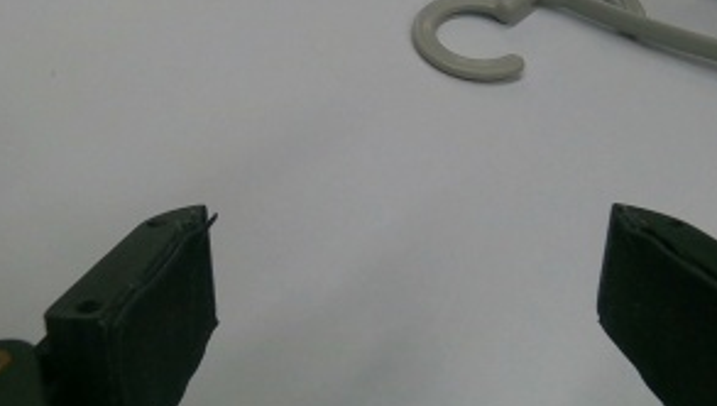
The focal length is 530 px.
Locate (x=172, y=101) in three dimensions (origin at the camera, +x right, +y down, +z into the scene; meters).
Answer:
(-0.081, -0.044, 0.231)

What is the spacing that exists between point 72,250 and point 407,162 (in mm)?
130

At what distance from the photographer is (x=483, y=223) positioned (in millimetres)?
204

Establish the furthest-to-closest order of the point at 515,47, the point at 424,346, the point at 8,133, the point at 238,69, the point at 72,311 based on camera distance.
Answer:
the point at 515,47 > the point at 238,69 > the point at 8,133 > the point at 424,346 > the point at 72,311

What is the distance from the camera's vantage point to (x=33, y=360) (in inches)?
2.50

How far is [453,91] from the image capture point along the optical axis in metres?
0.248

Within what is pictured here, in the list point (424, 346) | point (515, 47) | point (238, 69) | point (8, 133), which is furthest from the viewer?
point (515, 47)

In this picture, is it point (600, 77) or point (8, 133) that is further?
point (600, 77)

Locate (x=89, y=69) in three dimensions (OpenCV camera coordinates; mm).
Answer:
(-123, -61, 240)

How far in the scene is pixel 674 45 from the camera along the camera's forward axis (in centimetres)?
27.7

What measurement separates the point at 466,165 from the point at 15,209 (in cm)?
17.4

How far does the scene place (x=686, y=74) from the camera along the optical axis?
10.55 inches

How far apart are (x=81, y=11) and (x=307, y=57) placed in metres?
0.118

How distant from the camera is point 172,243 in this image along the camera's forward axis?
0.083 metres

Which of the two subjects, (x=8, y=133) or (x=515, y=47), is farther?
(x=515, y=47)

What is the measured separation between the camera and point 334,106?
23.6 cm

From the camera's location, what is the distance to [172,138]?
0.716 ft

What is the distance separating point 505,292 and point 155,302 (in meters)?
0.139

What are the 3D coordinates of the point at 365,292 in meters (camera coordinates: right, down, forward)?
(0.002, 0.031, 0.183)

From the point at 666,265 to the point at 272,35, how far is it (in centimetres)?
22.4

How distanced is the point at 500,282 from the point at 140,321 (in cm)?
14.3

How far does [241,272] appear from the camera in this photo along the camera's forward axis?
0.603ft
